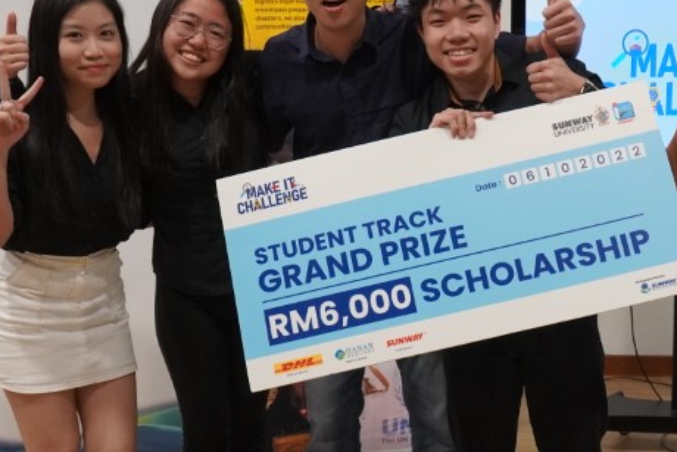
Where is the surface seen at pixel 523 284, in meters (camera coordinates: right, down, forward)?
(0.37, 0.12, 2.05)

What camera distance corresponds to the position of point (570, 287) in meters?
2.03

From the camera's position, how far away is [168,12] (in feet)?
7.54

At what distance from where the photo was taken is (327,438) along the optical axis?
8.50ft

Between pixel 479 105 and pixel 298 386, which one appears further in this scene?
pixel 298 386

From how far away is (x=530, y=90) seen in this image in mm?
2161

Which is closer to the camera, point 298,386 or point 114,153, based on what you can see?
point 114,153

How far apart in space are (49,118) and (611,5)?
2198mm

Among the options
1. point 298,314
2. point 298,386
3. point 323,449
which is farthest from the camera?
point 298,386

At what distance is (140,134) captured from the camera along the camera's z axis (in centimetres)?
236

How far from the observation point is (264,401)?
266 cm

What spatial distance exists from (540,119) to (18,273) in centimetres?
117

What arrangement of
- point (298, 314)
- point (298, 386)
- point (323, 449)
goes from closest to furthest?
point (298, 314) < point (323, 449) < point (298, 386)

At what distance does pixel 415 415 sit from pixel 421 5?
1050 millimetres

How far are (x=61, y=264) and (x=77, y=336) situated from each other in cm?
16

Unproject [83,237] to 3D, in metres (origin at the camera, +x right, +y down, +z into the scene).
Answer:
(-0.54, 0.03, 2.31)

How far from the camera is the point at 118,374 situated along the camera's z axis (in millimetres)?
2413

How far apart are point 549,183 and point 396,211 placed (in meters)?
0.31

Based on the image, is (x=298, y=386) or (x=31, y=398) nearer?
(x=31, y=398)

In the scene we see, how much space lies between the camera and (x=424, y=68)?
7.64ft

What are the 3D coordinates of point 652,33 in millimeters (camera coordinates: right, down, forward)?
(1128, -693, 3683)

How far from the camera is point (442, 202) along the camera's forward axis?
2093 millimetres

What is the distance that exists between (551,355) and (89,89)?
1.16m
